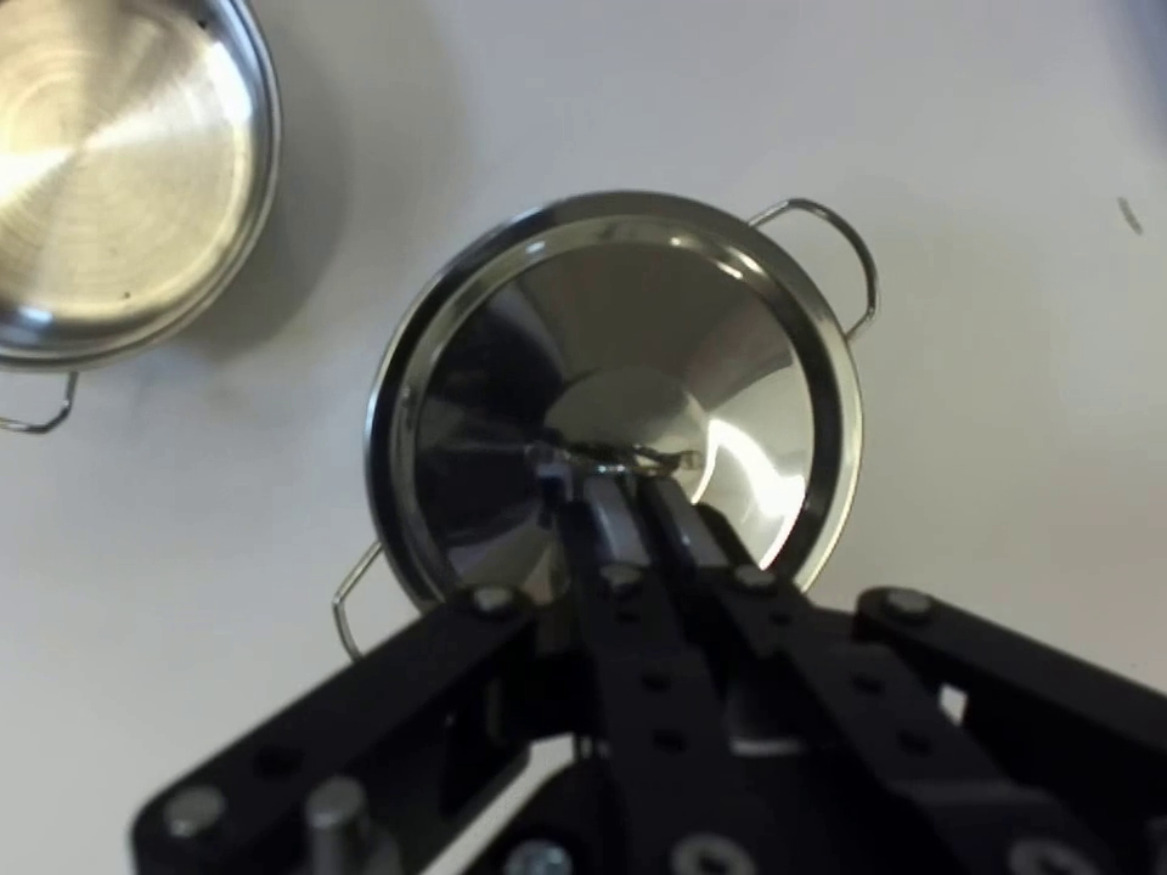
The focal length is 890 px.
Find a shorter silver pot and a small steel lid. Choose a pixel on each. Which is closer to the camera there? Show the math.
Shorter silver pot: at (21, 144), depth ≈ 21.0 cm
Small steel lid: at (620, 338), depth ≈ 17.0 cm
Compare the depths: 17.0 < 21.0
Answer: small steel lid
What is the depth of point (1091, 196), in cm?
24.8
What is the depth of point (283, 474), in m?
0.236
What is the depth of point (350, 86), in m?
0.221
